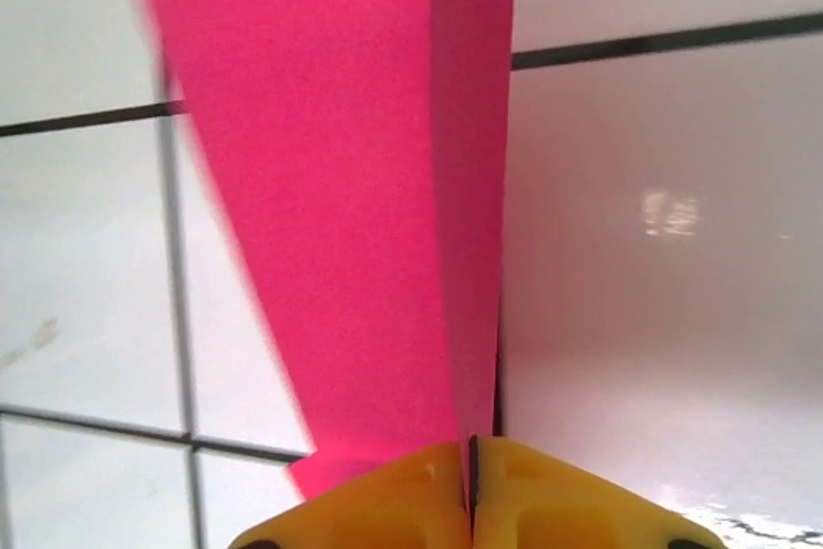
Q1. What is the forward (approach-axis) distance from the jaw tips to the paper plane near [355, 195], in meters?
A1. The paper plane near [355, 195]: 0.046 m.

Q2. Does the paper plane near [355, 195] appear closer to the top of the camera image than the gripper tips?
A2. Yes.

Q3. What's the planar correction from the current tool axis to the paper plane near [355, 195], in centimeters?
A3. The gripper should go 2.2 cm left and 2.7 cm up.

